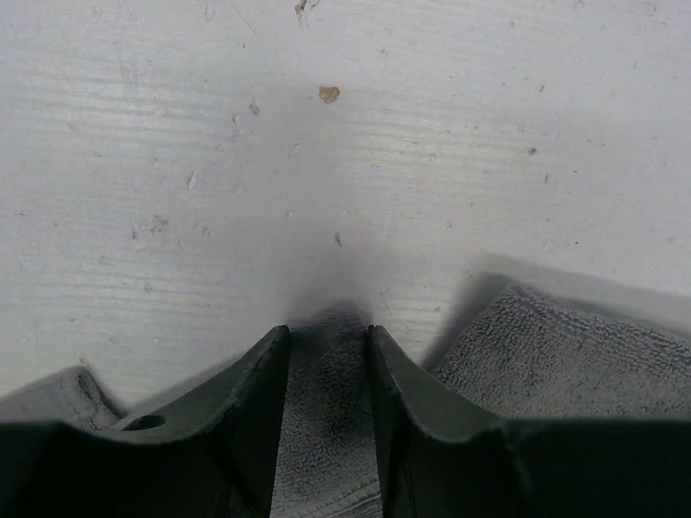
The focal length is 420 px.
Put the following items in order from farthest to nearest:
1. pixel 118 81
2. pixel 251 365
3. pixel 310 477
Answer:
pixel 310 477 → pixel 118 81 → pixel 251 365

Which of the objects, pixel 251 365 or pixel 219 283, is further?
pixel 219 283

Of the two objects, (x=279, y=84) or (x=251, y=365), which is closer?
(x=251, y=365)

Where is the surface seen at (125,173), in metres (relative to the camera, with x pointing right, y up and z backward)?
(-0.073, 0.029, -0.134)

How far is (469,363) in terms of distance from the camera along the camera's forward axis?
0.496 feet

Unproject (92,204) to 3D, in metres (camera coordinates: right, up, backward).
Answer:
(-0.085, 0.019, -0.135)

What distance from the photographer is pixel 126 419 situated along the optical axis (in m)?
0.153

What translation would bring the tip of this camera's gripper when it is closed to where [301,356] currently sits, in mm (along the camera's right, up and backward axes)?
(-10, -10, -7)

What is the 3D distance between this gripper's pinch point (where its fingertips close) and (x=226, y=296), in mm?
38

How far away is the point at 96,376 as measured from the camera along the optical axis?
0.493 feet

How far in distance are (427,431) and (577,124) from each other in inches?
4.98

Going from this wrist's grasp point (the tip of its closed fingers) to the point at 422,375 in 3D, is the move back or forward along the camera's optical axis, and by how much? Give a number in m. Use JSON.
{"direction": "back", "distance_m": 0.050}

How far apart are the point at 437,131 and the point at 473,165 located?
1.7 cm

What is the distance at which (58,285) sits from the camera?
0.141 m

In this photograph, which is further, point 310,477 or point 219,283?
point 310,477

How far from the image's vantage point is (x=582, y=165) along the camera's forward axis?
0.479ft

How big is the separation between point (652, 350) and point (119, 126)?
194 mm

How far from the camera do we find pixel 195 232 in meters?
0.141

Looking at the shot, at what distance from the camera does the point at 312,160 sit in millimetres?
138

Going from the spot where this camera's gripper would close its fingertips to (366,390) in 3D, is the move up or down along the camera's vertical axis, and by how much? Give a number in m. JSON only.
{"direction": "down", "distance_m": 0.024}

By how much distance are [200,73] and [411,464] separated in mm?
124

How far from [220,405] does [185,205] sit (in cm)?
7.9

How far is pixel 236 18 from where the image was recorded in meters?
0.126

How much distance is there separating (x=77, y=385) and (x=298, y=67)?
0.436 ft

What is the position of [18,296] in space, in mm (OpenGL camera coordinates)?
(-113, -11, -141)

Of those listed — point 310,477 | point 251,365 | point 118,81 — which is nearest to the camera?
point 251,365

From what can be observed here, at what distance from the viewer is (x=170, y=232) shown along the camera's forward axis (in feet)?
0.459
